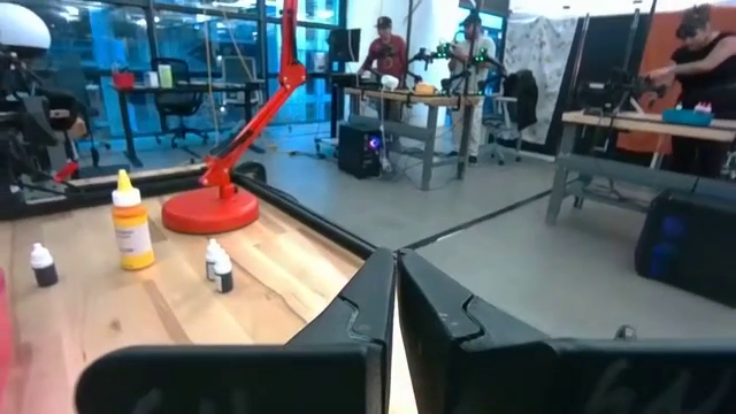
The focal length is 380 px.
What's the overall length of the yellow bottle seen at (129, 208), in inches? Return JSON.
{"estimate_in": 4.7}
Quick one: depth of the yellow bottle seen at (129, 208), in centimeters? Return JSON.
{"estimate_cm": 42.9}
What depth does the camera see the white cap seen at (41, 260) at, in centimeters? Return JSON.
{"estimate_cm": 40.1}
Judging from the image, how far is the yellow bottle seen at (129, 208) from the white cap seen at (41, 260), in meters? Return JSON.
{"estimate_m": 0.100}
